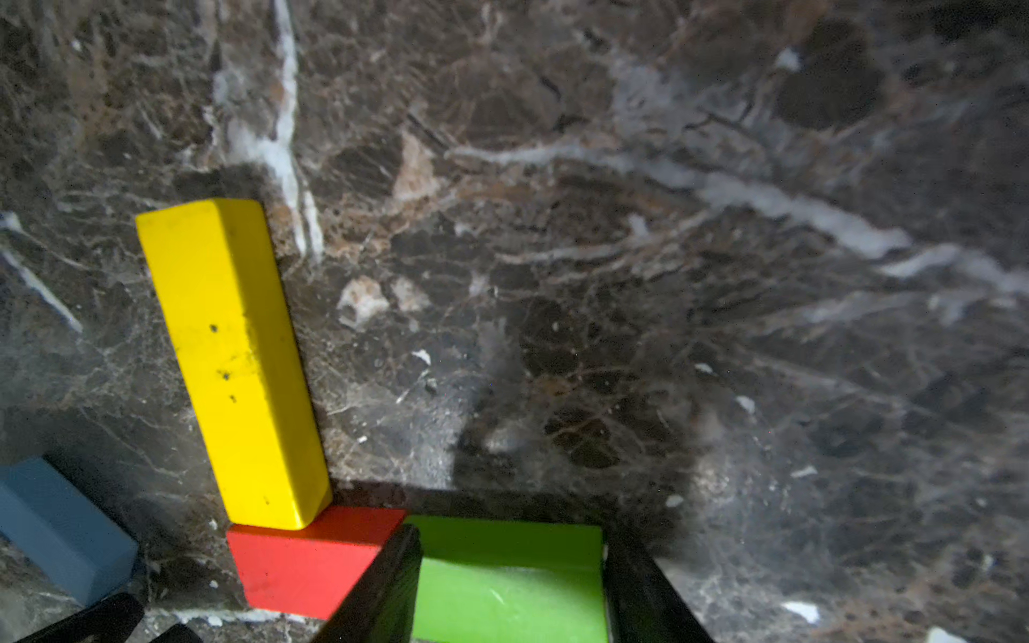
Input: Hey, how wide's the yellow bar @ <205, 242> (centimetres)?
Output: around 3.3 cm
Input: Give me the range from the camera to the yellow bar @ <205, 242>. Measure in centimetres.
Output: around 9.2 cm
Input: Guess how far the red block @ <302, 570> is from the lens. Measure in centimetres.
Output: around 11.2 cm
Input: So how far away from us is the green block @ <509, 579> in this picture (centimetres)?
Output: around 9.2 cm
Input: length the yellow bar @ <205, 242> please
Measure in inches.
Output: around 3.5 in
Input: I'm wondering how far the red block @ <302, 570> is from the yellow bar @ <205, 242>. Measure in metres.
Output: around 0.094 m
